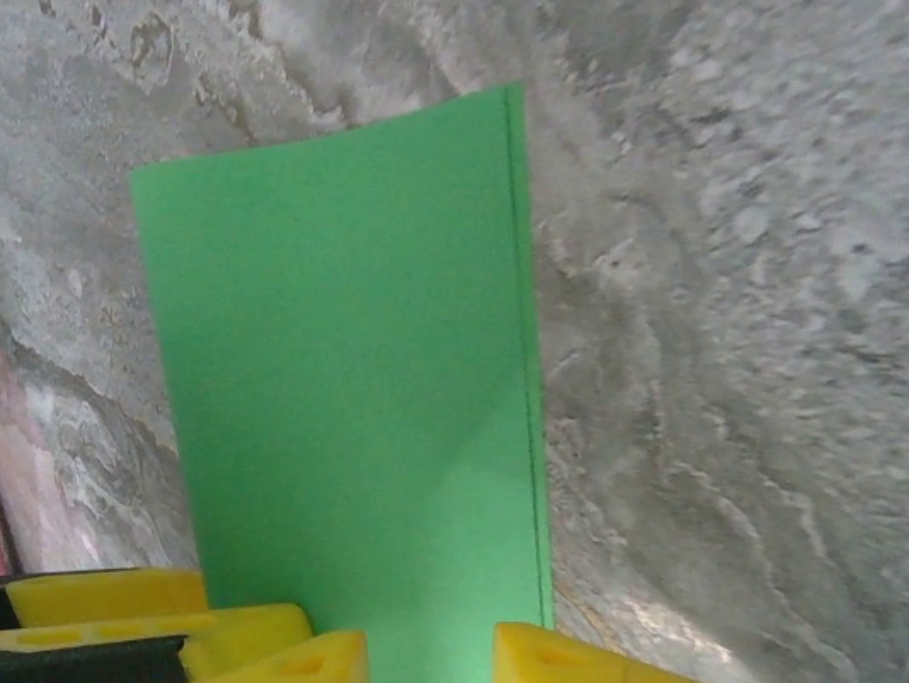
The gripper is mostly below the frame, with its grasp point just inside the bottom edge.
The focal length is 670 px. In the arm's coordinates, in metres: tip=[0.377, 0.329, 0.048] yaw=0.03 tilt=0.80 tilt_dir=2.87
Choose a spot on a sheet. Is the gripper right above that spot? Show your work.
Sheet: at (354, 372)
Spot straight below the gripper: (547, 585)
Gap right in the image: about -0.044 m
Gap up in the image: about 0.032 m
Image right, in the arm's axes = (cos(yaw), sin(yaw)) = (cos(0.03), sin(0.03)) = (1.000, 0.030)
Image up, in the arm's axes = (-sin(yaw), cos(yaw)) = (-0.030, 1.000)
Move = gap right * image right + gap up * image up = -0.044 * (1.000, 0.030) + 0.032 * (-0.030, 1.000) = (-0.045, 0.031) m
Goal = tip + move = (0.377, 0.329) + (-0.045, 0.031) = (0.332, 0.360) m
Distance to move = sqrt((-0.045)^2 + 0.031^2) = 0.055 m
Lined up (within 0.02 m)? 0.055 >= 0.02, so no
